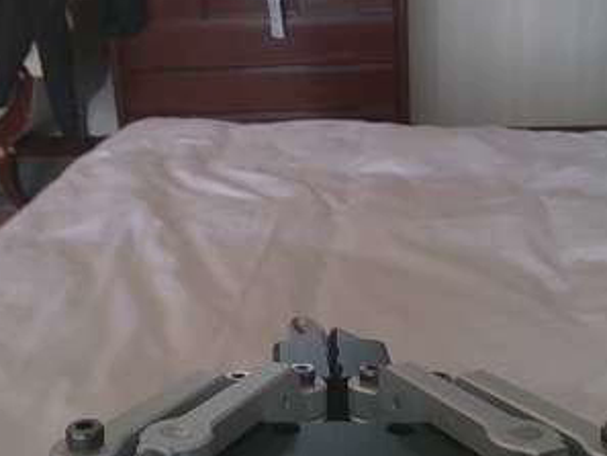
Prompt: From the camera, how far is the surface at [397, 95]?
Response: It's about 301.3 centimeters away.

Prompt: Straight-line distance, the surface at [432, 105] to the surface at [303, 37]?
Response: About 79.0 centimeters, straight-line.

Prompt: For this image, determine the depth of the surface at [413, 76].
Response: I'd estimate 345.7 centimeters.

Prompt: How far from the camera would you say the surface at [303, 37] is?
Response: It's about 297.1 centimeters away.

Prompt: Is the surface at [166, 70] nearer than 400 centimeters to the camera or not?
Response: Yes.

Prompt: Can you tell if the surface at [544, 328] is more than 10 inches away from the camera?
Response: Yes.

